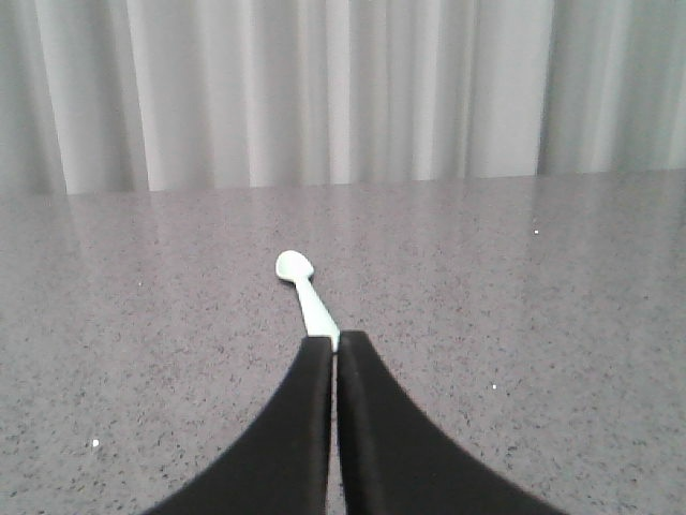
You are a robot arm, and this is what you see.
What's the z-distance of the point at column 438, row 78 from the camera? Round it. About 29 inches
How far does the point at column 58, row 394 lie from the point of view of this shot? Round it. About 13 inches
I want to know how far the point at column 381, row 314 is from the camera. Round it. About 16 inches
How far from the camera would you say the point at column 584, row 173 is? Round it. About 32 inches
how much behind the point at column 593, row 369 is the point at column 474, row 49
Round it. About 17 inches
